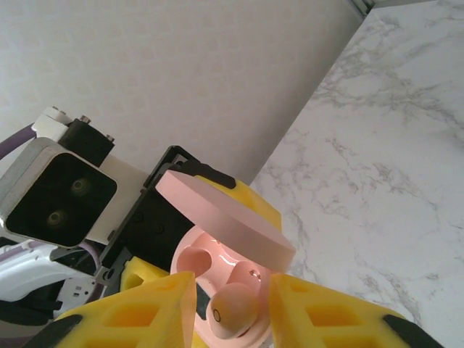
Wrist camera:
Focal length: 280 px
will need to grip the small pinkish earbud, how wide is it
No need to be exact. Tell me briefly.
I'd estimate 0.02 m.
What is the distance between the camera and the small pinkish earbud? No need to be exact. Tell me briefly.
Maybe 0.09 m.
